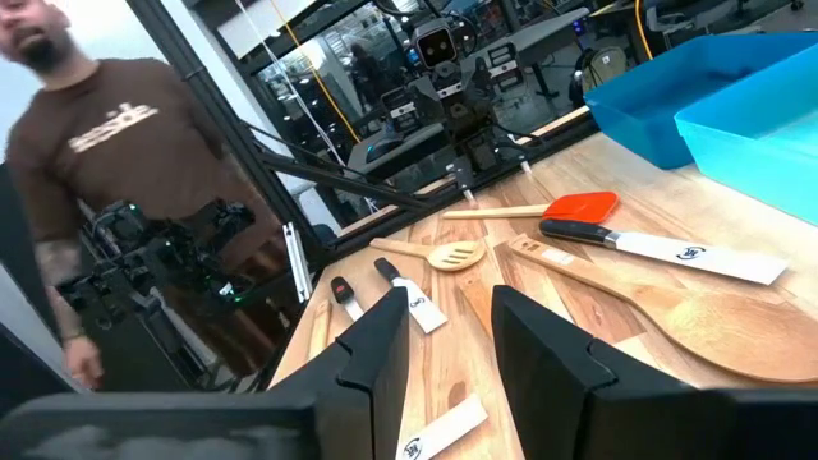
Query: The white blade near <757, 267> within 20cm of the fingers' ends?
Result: no
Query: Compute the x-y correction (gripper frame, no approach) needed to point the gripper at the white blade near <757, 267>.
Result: right 23.8cm, down 7.4cm
